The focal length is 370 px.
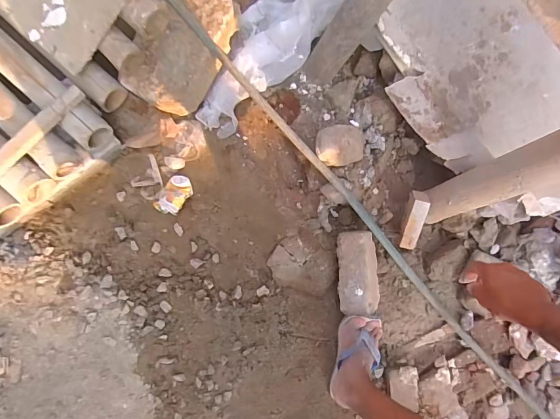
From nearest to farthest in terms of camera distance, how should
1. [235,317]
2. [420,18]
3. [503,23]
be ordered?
1. [503,23]
2. [420,18]
3. [235,317]

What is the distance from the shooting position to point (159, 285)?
37.50 inches

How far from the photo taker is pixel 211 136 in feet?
3.282

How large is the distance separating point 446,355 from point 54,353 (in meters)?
0.971

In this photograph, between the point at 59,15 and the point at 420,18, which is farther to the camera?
the point at 59,15

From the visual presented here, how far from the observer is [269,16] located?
39.67 inches

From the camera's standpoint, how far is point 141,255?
0.976 metres

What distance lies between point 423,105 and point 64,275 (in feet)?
3.219

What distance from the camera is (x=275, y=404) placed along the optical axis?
903 mm

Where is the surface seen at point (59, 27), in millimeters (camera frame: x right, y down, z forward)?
(-526, -434, 933)

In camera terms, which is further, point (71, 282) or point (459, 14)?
point (71, 282)

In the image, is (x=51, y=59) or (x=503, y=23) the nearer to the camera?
(x=503, y=23)

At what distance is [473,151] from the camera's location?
2.631ft

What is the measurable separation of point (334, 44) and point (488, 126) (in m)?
0.386

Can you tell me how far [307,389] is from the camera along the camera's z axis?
35.88 inches

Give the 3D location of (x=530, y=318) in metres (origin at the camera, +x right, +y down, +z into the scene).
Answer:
(0.309, 0.135, 0.434)

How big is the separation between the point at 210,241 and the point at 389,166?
0.507m

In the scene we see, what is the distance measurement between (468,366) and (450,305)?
0.513ft

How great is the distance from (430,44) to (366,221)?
1.389 feet

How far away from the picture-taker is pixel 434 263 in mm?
906

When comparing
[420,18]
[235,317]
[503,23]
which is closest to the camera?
[503,23]

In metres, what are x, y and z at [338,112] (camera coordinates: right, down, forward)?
(0.150, -0.246, 0.950)

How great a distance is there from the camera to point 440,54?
2.685ft
